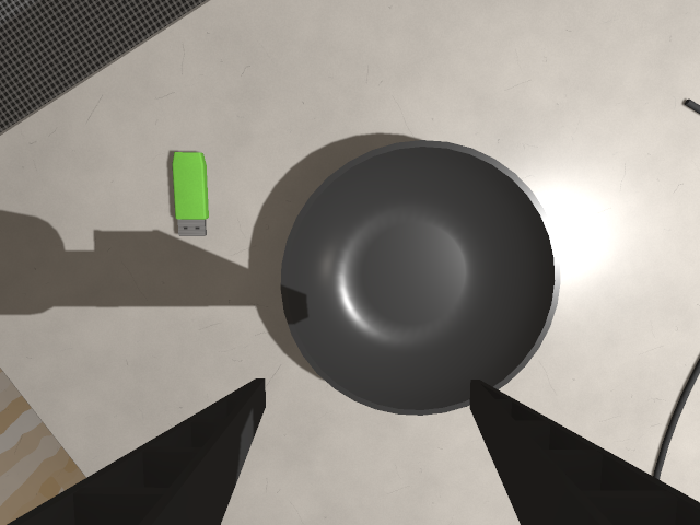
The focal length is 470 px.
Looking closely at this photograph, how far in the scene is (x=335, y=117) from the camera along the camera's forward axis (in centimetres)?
24.9

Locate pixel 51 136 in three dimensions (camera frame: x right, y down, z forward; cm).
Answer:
(-15.5, -6.6, 24.9)

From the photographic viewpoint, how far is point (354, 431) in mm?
279

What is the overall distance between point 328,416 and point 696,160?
0.820 feet

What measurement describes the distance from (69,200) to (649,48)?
0.316 meters

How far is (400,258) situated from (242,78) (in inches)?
4.94

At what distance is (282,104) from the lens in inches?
9.74

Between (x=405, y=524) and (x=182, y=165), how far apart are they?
0.247 meters

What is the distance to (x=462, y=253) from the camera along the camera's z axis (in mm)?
258

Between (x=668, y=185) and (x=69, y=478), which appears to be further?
(x=69, y=478)

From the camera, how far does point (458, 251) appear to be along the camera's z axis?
257 mm

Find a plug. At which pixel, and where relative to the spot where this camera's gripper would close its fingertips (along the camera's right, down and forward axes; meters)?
[190,193], offset (-0.089, -0.079, 0.092)

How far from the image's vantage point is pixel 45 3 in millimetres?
1030

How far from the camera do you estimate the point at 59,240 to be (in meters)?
0.258

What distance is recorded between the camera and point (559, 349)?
10.71 inches

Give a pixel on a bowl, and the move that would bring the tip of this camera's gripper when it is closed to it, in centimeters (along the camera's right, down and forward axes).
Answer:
[420,277], offset (3.3, -3.5, 10.4)

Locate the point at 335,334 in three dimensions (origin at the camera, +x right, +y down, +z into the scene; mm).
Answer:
(-8, 39, 255)

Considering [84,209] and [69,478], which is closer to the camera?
[84,209]
